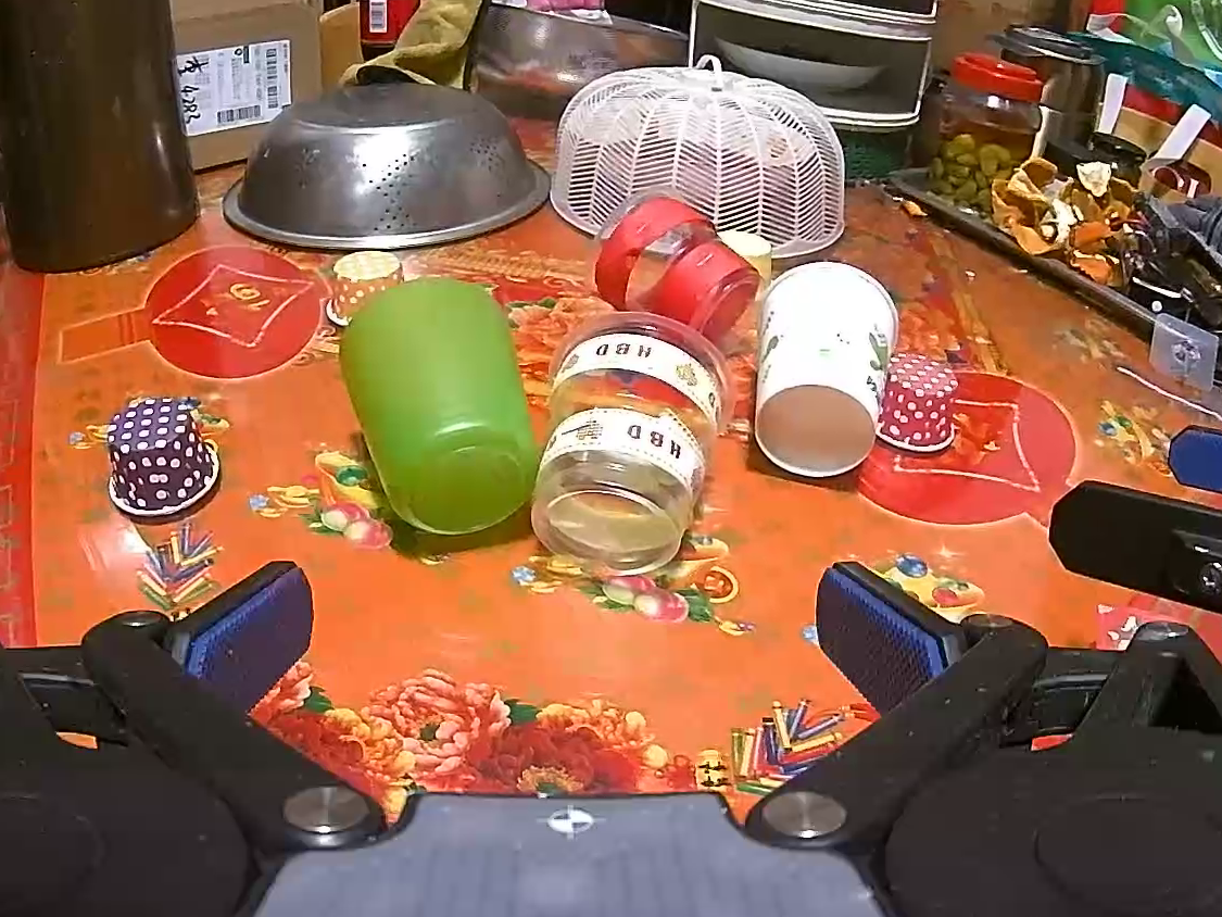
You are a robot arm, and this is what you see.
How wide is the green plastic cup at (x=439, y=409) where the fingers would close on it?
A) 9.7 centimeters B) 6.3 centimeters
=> B
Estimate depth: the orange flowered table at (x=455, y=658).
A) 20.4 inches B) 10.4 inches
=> B
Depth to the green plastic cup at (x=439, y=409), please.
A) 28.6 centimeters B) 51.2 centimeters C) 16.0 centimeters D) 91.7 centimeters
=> A
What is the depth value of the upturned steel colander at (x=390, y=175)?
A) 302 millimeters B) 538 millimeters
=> B
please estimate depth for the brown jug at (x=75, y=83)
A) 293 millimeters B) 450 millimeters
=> B
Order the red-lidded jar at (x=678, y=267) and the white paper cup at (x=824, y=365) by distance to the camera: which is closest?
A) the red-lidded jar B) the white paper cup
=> B
